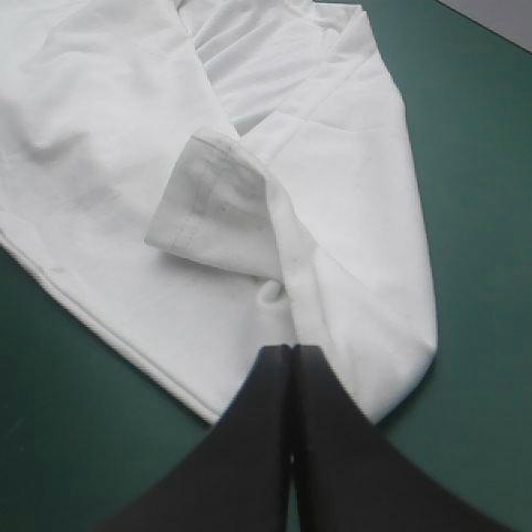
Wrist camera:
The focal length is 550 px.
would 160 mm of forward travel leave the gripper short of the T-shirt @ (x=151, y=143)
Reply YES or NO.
YES
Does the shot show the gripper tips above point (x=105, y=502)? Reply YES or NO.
YES
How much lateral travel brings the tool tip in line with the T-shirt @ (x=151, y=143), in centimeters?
left by 7.4 cm
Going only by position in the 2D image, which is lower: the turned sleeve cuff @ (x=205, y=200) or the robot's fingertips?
the robot's fingertips
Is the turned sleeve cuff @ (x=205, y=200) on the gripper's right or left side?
left
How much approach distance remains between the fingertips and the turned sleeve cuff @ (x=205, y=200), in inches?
5.6 in
